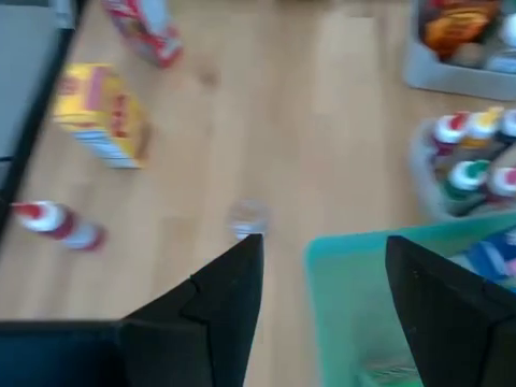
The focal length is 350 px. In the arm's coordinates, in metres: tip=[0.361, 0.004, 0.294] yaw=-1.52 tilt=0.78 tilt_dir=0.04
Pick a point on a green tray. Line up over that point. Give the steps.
Green tray: at (360, 339)
Spot straight below the gripper: (302, 319)
Gap right in the picture ≈ 0.065 m
Gap up in the picture ≈ -0.021 m
Picture right, in the arm's axes = (cos(yaw), sin(yaw)) = (cos(-1.52), sin(-1.52)) = (0.051, -0.999)
Picture up, in the arm's axes = (-sin(yaw), cos(yaw)) = (0.999, 0.051)
Move = gap right × picture right + gap up × picture up = 0.065 × (0.051, -0.999) + (-0.021) × (0.999, 0.051) = (-0.018, -0.066) m
Goal = tip + move = (0.361, 0.004) + (-0.018, -0.066) = (0.343, -0.062) m
Length of the move = √((-0.018)² + (-0.066)²) = 0.068 m
Lined up before the move (within 0.02 m)? 0.068 ≥ 0.02, so no
